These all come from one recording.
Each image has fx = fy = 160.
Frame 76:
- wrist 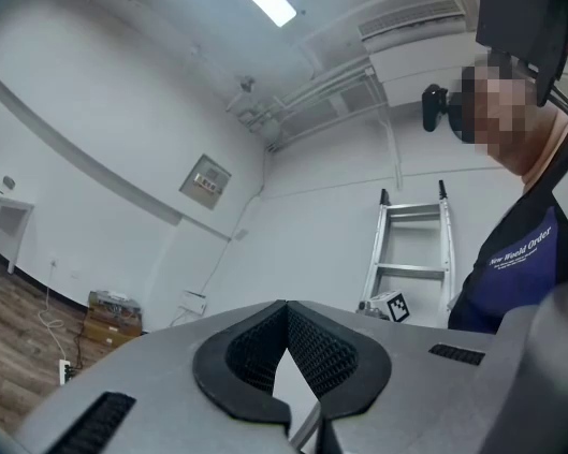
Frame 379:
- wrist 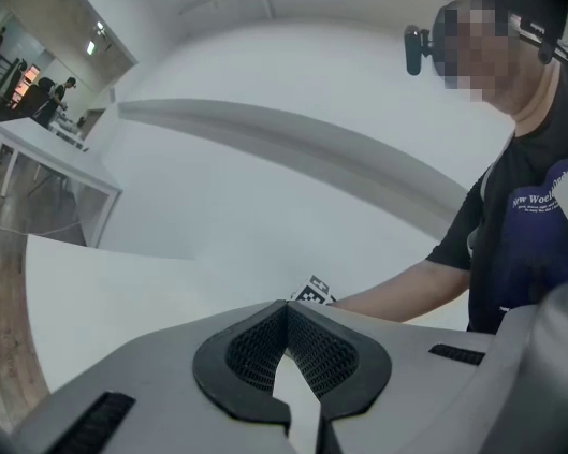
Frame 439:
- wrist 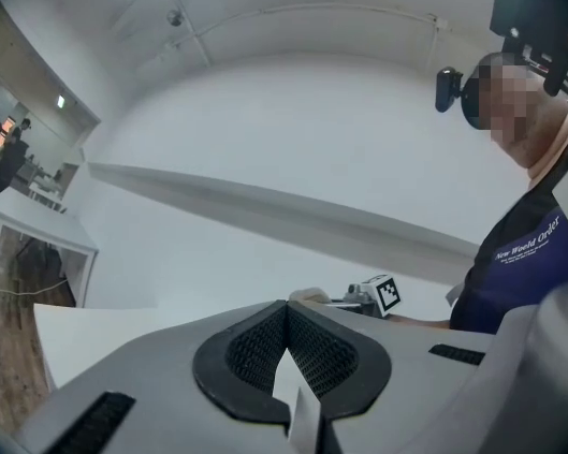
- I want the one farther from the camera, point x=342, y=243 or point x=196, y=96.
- I'd go with point x=196, y=96.
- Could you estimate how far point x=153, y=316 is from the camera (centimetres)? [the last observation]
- It's roughly 63 cm from the lens.
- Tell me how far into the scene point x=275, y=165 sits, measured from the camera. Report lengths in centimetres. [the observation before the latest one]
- Looks like 72 cm.
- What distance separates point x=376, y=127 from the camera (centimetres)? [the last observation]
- Maybe 72 cm.
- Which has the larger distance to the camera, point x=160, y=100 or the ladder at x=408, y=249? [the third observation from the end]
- Point x=160, y=100 is more distant.
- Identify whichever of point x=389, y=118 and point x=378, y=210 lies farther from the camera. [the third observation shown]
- Point x=389, y=118 is further away.
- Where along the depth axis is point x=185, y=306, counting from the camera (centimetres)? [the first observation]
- Looks like 169 cm.
